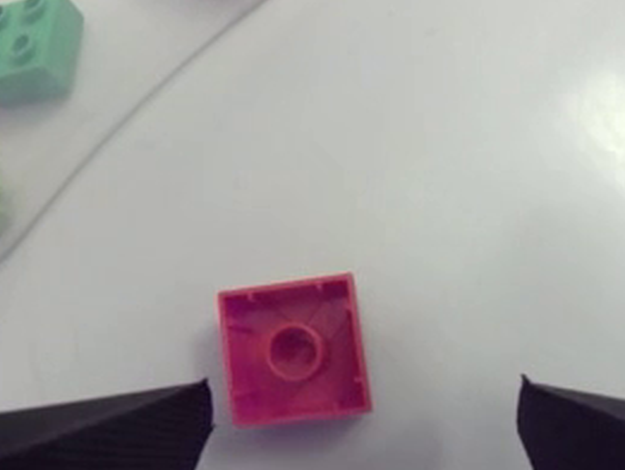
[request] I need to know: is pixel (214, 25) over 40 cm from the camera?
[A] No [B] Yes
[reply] A
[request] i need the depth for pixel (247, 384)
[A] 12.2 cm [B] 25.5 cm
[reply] A
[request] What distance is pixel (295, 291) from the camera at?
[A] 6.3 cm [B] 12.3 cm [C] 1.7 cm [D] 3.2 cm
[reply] B
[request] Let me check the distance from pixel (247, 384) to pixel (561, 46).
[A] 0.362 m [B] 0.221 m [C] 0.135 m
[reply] C
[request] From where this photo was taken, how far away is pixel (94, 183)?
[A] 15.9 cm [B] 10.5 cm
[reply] A
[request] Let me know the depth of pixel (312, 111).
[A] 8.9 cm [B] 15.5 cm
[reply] B
